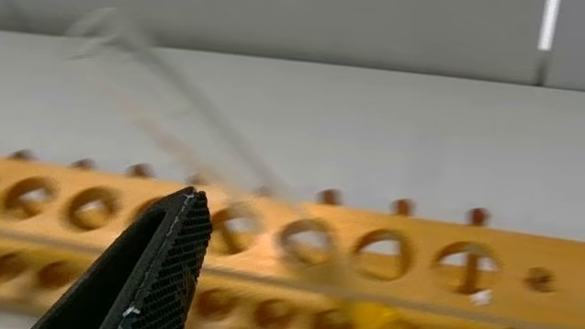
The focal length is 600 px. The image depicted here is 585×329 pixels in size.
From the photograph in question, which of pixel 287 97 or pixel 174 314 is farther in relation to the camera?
pixel 287 97

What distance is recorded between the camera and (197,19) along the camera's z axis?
0.452m

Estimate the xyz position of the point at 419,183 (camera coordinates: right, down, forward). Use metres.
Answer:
(0.074, 0.011, 0.342)

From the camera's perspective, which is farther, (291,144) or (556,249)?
(291,144)

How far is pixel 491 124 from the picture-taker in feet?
1.196

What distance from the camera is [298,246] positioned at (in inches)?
8.86

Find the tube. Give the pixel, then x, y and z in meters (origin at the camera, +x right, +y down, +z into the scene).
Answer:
(196, 120), at (-0.061, -0.028, 0.414)

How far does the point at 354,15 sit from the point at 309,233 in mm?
212

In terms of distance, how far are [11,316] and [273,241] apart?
18.3 centimetres

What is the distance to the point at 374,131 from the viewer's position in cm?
37.8

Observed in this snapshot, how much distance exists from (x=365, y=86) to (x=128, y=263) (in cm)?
31.9

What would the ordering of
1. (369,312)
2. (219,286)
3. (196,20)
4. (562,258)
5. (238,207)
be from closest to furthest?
(562,258) < (238,207) < (369,312) < (219,286) < (196,20)

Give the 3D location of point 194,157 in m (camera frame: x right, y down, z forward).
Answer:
(-0.059, -0.003, 0.390)

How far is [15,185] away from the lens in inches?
10.52

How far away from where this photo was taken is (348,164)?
362 millimetres

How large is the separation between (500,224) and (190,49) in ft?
0.902

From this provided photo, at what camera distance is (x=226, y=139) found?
39.6 cm

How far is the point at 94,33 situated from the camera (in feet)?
1.650
